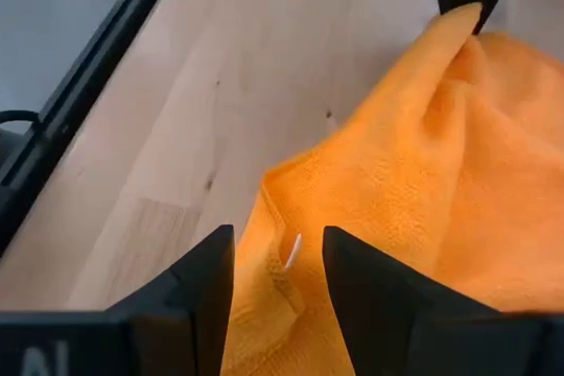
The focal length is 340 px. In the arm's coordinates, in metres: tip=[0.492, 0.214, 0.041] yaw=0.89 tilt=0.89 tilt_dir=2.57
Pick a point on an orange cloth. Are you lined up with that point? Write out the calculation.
Orange cloth: at (446, 177)
Where the gripper would land, going straight down: (290, 273)
Error right in the picture ≈ 0.068 m
Error up in the picture ≈ 0.037 m
Picture right, in the arm's axes = (cos(yaw), sin(yaw)) = (cos(0.89), sin(0.89)) = (0.629, 0.777)
Picture up, in the arm's axes = (-sin(yaw), cos(yaw)) = (-0.777, 0.629)
Move = error right × picture right + error up × picture up = 0.068 × (0.629, 0.777) + 0.037 × (-0.777, 0.629) = (0.014, 0.076) m
New position = tip + move = (0.492, 0.214) + (0.014, 0.076) = (0.506, 0.290) m
Length of the move = √(0.014² + 0.076²) = 0.077 m
Lined up (within 0.02 m)? 0.077 ≥ 0.02, so no
